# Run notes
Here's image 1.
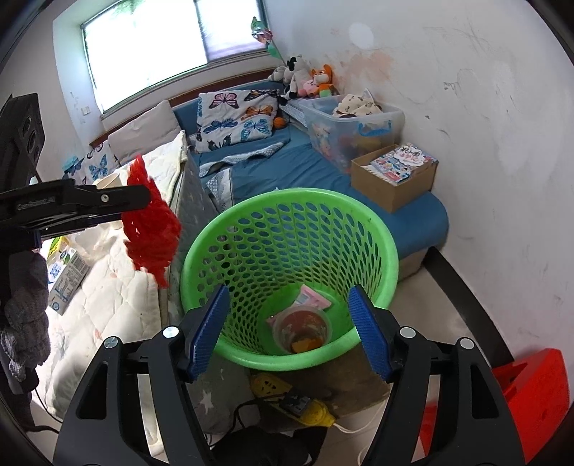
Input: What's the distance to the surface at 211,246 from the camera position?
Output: about 32.0 centimetres
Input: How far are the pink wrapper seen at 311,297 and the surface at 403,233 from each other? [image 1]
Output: about 38.2 centimetres
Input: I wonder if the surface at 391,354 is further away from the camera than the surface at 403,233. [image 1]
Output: nope
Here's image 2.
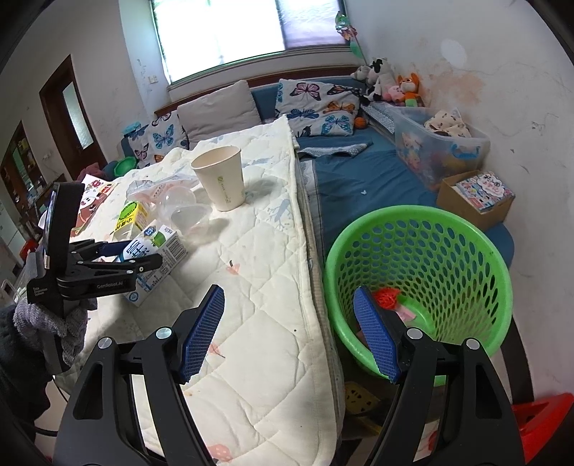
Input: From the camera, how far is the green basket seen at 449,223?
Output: about 28.8 centimetres
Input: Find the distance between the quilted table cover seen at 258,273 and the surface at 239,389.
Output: about 12.5 centimetres
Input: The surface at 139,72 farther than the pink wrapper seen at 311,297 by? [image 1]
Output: about 103.9 centimetres
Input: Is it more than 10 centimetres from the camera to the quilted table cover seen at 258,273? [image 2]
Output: yep
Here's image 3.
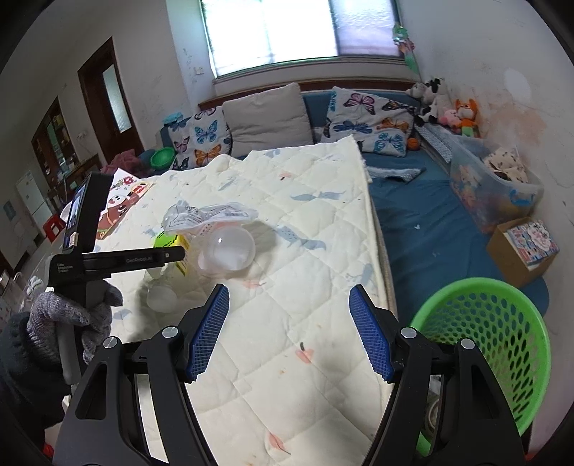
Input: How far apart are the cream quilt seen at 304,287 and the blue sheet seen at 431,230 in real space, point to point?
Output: about 64.9 centimetres
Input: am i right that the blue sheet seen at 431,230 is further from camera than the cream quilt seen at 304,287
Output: yep
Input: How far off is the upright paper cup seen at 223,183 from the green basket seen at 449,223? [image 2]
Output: about 35.3 centimetres
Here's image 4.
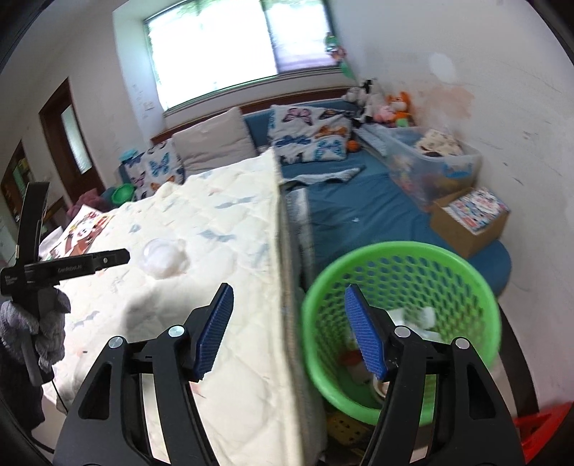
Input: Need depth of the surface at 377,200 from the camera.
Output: about 88.4 centimetres
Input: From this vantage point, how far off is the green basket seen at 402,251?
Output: about 31.7 centimetres
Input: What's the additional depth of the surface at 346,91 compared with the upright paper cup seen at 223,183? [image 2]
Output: about 100.4 centimetres
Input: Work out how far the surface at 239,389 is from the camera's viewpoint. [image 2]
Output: about 14.8 centimetres
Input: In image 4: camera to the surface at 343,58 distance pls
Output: about 137.4 centimetres
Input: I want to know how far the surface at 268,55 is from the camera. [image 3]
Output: about 177.2 centimetres
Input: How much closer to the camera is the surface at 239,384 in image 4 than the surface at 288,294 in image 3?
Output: 7.5 centimetres
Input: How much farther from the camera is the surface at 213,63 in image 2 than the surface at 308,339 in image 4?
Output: 156.0 centimetres
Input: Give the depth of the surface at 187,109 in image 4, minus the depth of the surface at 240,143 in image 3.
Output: 47.8 centimetres
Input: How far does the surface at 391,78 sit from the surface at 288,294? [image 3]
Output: about 218.8 centimetres
